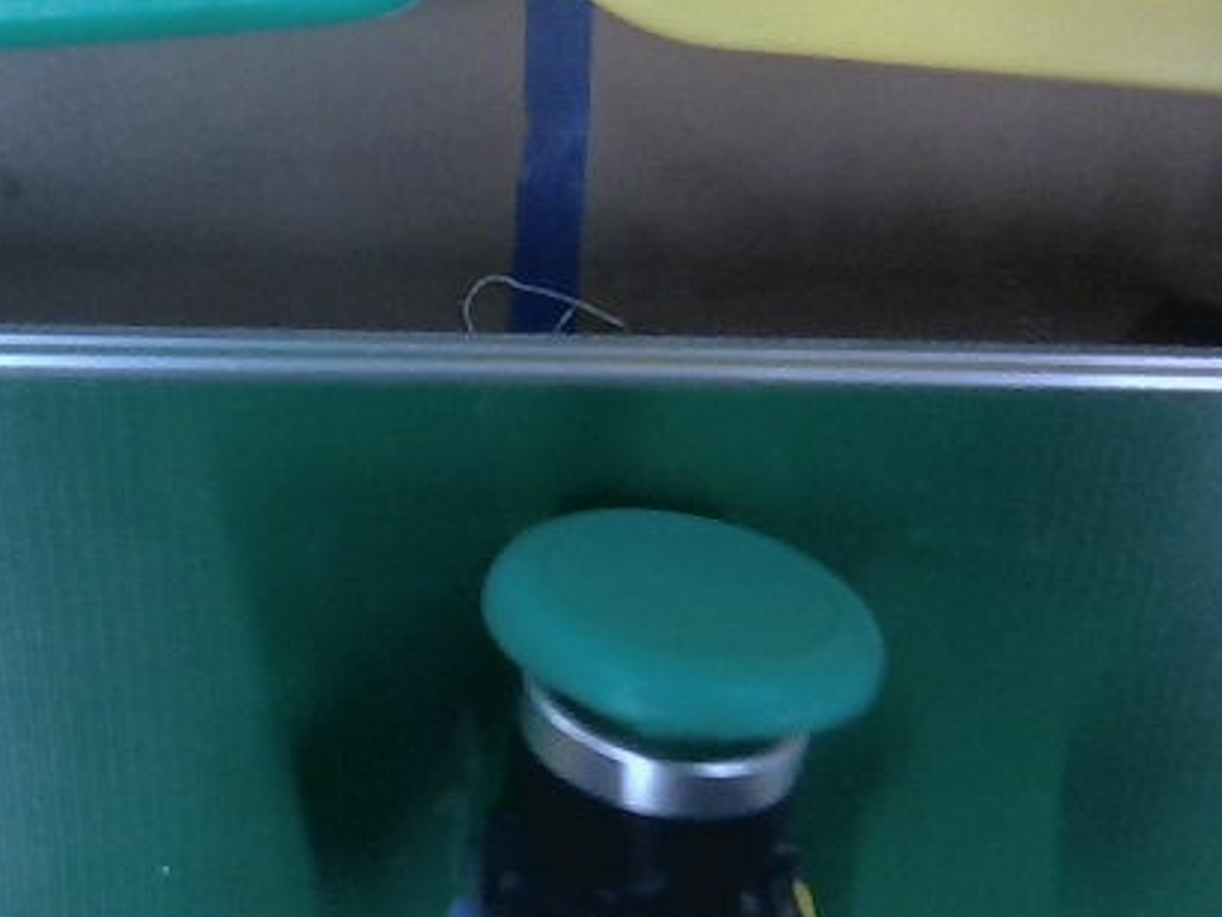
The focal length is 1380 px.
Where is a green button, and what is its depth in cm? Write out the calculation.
Pixel: (680, 624)
Opposite edges: (486, 613), (879, 641)
Size in pixels = √((879 - 486)² + (641 - 613)²) = 394 px
True size ≈ 4.1 cm
Distance = focal length · true size / size in pixels = 1380 · 4.1 / 394 = 14.4 cm
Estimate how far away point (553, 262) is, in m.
0.21
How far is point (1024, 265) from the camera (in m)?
0.21
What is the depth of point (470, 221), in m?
0.21
